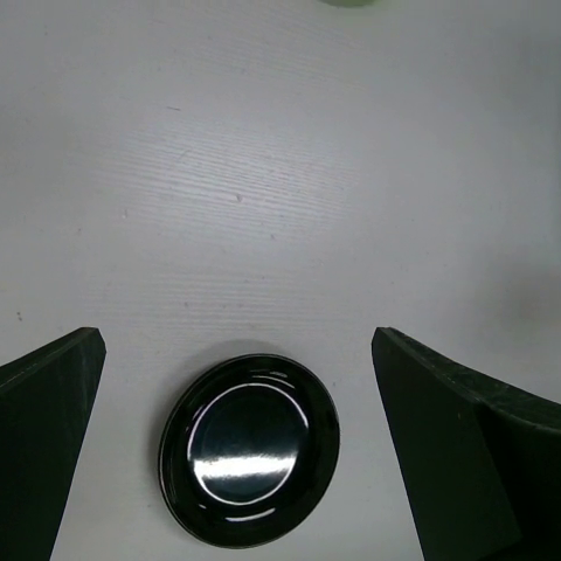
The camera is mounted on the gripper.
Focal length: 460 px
> If the end effector travels 2 centimetres straight along where it's pointed, does it stop short of the dark plate at (248, 449)?
yes
